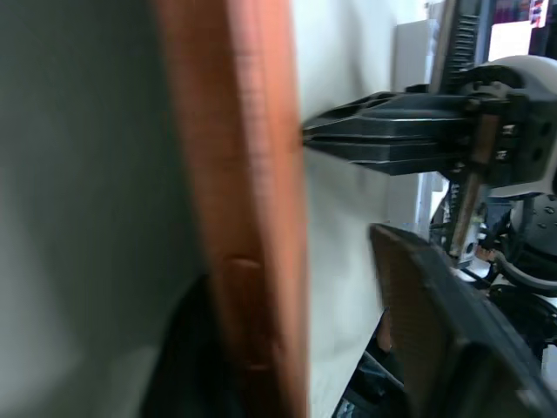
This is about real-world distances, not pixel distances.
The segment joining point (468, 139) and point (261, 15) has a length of 108 millimeters.
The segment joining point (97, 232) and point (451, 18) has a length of 152 millimeters.
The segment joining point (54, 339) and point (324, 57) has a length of 125 millimeters.
